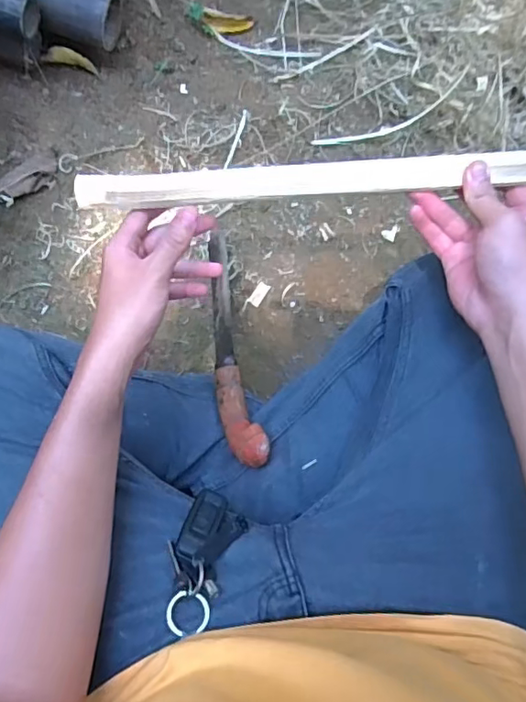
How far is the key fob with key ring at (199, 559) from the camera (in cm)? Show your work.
Opposite edges: (224, 497), (170, 631)
Physical size parallel to the image plane ≈ 11.7 cm
Size in pixels = √((224 − 170)² + (631 − 497)²) = 144 px
Focal length ≈ 560 px
Depth = focal length × physical size ÷ size in pixels = 560 × 11.7 ÷ 144 = 45.5 cm
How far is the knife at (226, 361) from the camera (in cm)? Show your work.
Opposite edges: (210, 234), (261, 467)
Physical size parallel to the image plane ≈ 28.0 cm
Size in pixels = √((261 − 210)² + (467 − 234)²) = 239 px
Depth = focal length × physical size ÷ size in pixels = 560 × 28.0 ÷ 239 = 65.6 cm
